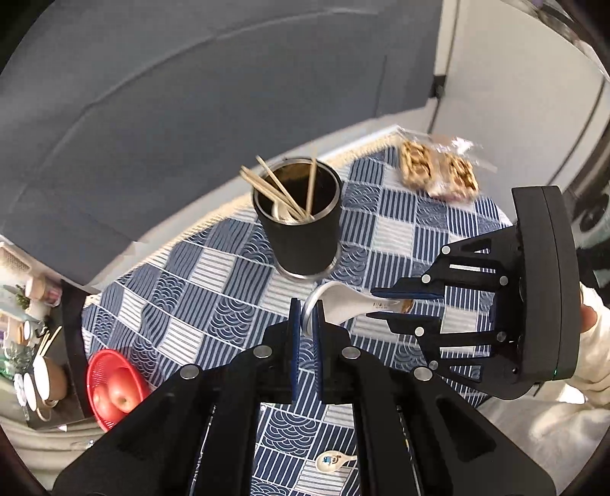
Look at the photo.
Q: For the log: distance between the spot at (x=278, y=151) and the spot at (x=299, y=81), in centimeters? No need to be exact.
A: 17 cm
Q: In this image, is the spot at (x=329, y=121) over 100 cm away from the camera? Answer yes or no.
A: no
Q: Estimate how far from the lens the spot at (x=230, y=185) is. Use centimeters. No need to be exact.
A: 50 cm
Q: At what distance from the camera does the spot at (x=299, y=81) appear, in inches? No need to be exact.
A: 15 in
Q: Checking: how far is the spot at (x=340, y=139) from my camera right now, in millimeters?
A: 545 mm
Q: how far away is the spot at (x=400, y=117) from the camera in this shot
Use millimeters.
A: 589 mm
